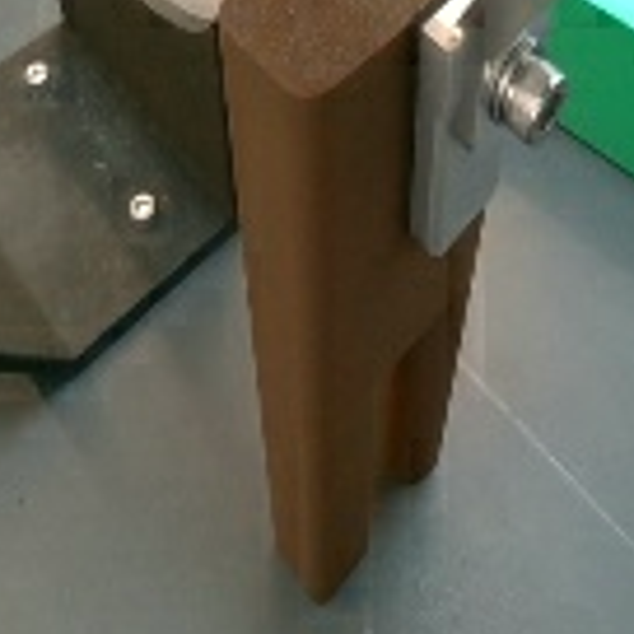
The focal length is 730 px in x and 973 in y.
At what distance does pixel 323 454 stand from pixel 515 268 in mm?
138

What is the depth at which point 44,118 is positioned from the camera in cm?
30.1

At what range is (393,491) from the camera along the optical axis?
0.24 metres

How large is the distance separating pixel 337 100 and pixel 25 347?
6.40 inches

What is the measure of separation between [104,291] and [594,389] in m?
0.18

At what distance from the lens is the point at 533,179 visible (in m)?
0.30

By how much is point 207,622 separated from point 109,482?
49mm

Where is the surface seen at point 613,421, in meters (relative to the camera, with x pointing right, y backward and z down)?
(0.104, -0.250, 0.028)

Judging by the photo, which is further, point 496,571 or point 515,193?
point 515,193

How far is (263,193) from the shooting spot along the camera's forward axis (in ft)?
0.42

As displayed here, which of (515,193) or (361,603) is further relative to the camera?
(515,193)

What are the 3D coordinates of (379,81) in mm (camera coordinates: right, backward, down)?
(10, -115, -28)

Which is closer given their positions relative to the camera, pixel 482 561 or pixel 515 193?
pixel 482 561

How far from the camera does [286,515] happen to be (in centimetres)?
20.3

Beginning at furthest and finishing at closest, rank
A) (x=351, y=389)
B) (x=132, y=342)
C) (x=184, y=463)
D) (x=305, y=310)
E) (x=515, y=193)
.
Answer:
(x=515, y=193)
(x=132, y=342)
(x=184, y=463)
(x=351, y=389)
(x=305, y=310)

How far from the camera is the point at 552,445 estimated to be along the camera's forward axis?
0.807ft

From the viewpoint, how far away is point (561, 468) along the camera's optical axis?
242mm

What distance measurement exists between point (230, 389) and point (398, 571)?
74 millimetres

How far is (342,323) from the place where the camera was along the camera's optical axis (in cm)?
14.5

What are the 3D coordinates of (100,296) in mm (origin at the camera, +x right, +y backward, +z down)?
(-77, -264, -6)

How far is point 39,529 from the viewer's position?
234 mm

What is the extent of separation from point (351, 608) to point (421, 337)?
7.1 cm

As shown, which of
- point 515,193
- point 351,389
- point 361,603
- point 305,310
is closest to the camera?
point 305,310
